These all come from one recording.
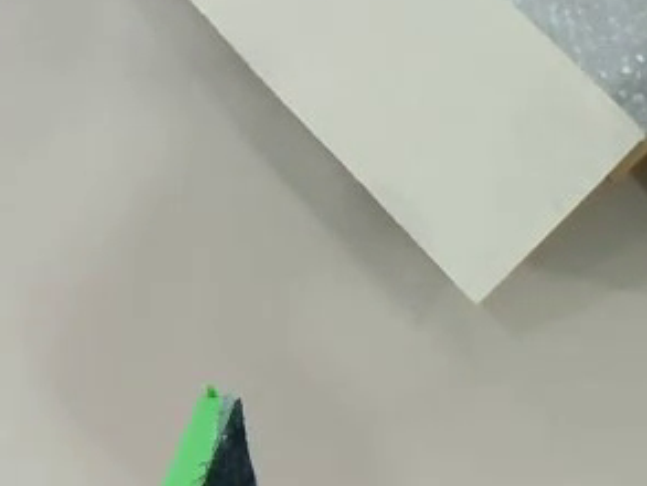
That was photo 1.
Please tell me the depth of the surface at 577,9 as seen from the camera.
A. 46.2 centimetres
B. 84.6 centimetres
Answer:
A.
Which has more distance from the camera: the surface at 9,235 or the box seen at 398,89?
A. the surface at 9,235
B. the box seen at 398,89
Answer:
A.
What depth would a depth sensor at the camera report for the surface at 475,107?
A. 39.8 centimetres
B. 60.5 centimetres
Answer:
A.
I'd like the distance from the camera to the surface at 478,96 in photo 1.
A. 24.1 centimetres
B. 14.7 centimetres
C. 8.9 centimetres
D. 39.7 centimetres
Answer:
D.
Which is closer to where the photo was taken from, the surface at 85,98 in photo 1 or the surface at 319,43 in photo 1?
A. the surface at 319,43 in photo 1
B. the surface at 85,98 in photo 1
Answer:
A.
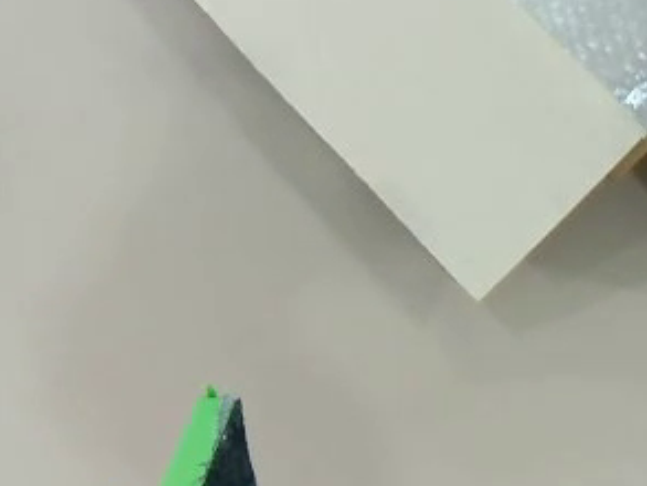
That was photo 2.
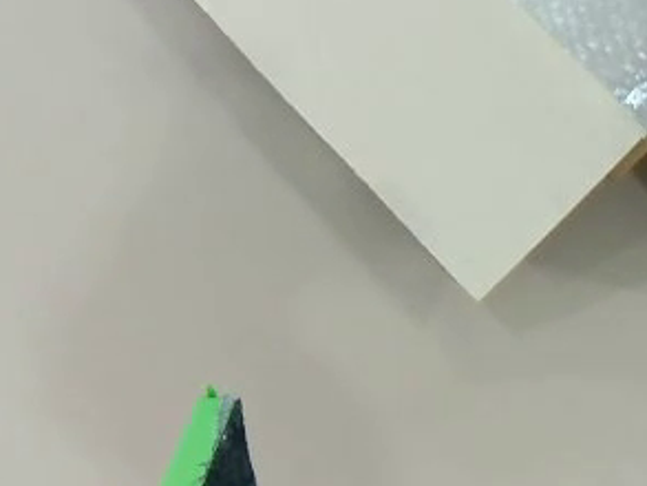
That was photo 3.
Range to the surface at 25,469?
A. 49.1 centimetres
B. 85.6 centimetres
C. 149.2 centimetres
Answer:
A.
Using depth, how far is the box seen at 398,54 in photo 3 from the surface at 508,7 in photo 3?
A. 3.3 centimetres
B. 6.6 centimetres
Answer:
B.
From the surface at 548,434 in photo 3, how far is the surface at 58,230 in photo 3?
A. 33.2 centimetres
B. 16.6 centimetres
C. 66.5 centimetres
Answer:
A.
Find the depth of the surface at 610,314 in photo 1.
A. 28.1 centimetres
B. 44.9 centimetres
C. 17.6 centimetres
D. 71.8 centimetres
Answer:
B.
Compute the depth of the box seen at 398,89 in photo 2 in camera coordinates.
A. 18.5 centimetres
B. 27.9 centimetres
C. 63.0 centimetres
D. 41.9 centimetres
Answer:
D.
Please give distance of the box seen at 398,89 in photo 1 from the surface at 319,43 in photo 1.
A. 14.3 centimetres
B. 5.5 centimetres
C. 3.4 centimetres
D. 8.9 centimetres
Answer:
B.
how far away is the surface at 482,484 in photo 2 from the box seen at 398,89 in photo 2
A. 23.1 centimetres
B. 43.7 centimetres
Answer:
A.
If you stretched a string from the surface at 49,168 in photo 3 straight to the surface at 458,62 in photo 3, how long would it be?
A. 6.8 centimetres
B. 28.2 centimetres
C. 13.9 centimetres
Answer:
B.
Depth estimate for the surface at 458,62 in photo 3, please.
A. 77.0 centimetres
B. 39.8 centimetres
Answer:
B.
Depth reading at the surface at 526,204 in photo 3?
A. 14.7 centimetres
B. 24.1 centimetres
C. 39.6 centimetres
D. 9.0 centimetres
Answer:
C.
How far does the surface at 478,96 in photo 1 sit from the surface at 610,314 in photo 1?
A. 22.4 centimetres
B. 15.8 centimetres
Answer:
B.
